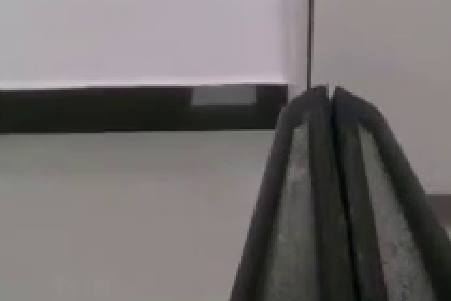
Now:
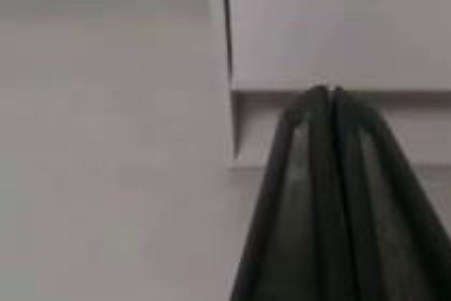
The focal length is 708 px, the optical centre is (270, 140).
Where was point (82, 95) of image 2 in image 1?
[168, 224]
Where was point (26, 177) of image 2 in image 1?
[122, 290]
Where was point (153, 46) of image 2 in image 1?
[226, 184]
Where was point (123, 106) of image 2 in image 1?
[203, 232]
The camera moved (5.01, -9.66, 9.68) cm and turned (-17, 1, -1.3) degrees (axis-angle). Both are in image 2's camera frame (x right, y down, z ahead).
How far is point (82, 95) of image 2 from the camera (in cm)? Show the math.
In image 1: (168, 224)
Lens distortion: small
With the camera's turn undone = (168, 224) rotated by (17, -1, 1.3) degrees = (155, 10)
Parallax in y = 10 - 95 = -85 px
Pixels from centre = 10 - 140 = -130 px
Depth = (focal length * move down - pixels from centre * move ahead) / parallax = (708 * (-9.66) - (-130) * 9.68) / (-85) = (-6839.28 - (-1258.4)) / (-85) = -5580.88 / (-85) = 65.7 cm
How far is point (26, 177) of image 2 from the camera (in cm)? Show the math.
In image 1: (122, 290)
Lens distortion: small
With the camera's turn undone = (122, 290) rotated by (17, -1, 1.3) degrees = (111, 74)
Parallax in y = 74 - 177 = -103 px
Pixels from centre = 74 - 140 = -66 px
Depth = (focal length * move down - pixels from centre * move ahead) / parallax = (708 * (-9.66) - (-66) * 9.68) / (-103) = (-6839.28 - (-638.88)) / (-103) = -6200.4 / (-103) = 60.2 cm
